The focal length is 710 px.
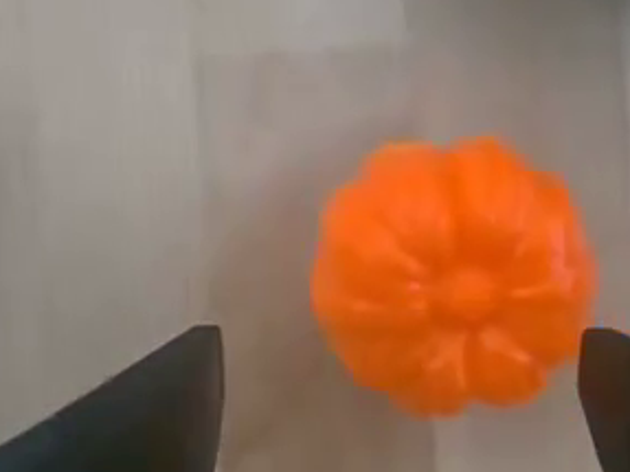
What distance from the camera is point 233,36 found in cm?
15.9

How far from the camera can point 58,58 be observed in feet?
0.52

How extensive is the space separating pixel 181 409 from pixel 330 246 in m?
0.04

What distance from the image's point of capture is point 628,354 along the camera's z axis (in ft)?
0.30

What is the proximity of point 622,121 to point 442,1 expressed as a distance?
4.9 centimetres

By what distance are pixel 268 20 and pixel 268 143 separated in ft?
0.09

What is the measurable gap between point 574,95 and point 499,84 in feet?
0.06

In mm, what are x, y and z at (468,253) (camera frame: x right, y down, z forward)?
(26, 3, 122)

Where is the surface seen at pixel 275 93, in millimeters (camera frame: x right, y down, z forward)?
(-9, -32, 159)

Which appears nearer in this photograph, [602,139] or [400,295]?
[400,295]

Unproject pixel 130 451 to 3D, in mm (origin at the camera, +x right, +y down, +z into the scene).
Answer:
(-20, 24, 78)

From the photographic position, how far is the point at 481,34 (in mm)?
160

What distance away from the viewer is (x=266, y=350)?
156 millimetres

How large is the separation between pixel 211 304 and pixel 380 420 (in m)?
0.04

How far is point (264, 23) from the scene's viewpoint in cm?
16.0

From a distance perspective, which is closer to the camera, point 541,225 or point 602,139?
point 541,225

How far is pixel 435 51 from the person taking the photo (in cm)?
15.9

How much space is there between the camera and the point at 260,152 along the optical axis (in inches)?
6.23

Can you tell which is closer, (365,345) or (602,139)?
(365,345)

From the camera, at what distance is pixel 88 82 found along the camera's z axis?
0.521ft
